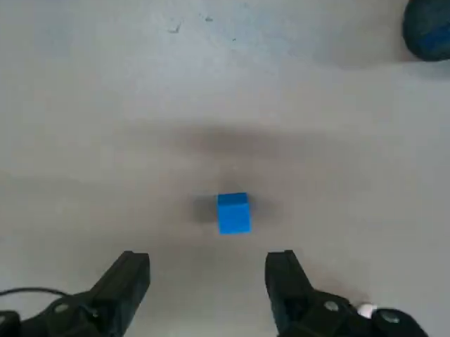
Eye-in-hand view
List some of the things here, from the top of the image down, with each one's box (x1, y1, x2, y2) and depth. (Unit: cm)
- dark round object: [403, 0, 450, 61]; 24.9 cm
- blue cube: [217, 192, 251, 234]; 30.0 cm
- small white object: [358, 303, 378, 319]; 37.3 cm

